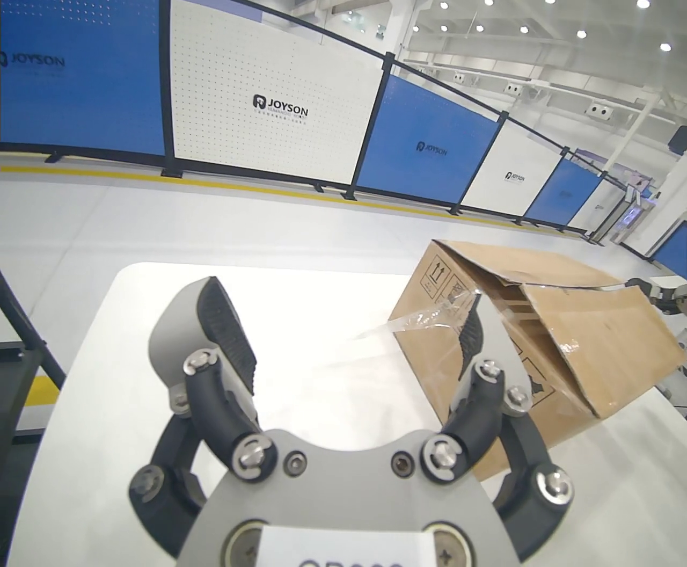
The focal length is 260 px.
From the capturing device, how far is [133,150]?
5.450ft

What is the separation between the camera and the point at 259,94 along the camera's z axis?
1.752 meters

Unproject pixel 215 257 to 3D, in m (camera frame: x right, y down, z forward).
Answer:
(-0.704, -0.131, 1.320)

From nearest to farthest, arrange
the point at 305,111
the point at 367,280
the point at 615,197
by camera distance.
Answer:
the point at 367,280
the point at 305,111
the point at 615,197

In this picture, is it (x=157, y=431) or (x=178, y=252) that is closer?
(x=157, y=431)

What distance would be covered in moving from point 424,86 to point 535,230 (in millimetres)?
2827

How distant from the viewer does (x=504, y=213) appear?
346.1cm

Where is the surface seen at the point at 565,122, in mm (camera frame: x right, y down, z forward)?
(4764, -3558, 5288)

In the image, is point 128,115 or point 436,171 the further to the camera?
point 436,171

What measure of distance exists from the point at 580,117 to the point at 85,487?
815.5cm

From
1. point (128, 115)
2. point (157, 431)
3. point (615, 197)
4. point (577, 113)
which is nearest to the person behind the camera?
point (157, 431)

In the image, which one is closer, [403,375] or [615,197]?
[403,375]

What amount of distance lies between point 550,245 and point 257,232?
12.335 ft

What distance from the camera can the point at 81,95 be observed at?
1363mm

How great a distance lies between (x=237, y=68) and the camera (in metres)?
1.614

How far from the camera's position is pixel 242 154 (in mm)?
1975

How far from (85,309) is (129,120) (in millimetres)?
1389

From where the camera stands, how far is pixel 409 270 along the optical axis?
1806 millimetres

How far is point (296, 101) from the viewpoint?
6.095ft

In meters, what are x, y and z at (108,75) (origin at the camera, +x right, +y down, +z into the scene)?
(-1.425, -1.219, 1.355)

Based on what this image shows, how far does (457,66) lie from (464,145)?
467.3 cm

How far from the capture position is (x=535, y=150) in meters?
2.873

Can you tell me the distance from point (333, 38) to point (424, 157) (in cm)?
128.4
